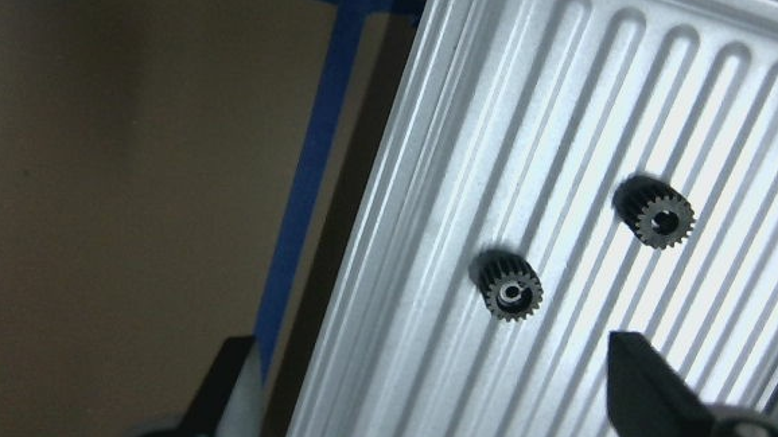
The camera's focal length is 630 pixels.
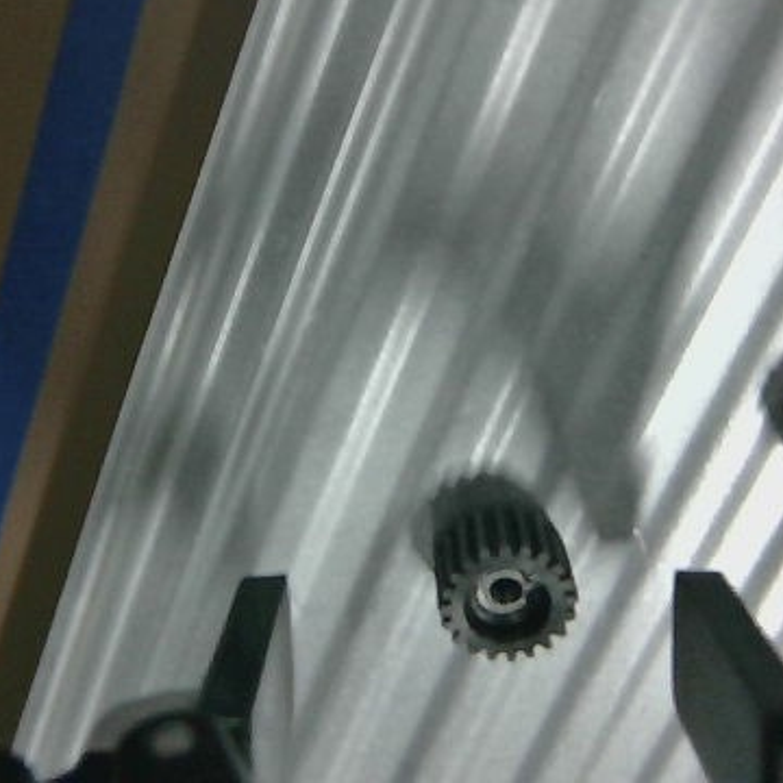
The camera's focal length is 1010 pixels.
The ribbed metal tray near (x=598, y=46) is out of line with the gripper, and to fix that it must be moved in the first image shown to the left.
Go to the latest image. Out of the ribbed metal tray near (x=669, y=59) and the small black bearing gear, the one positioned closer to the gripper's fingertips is the small black bearing gear.
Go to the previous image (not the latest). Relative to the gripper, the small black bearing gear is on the right.
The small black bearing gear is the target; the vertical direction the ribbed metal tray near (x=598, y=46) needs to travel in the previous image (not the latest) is down.
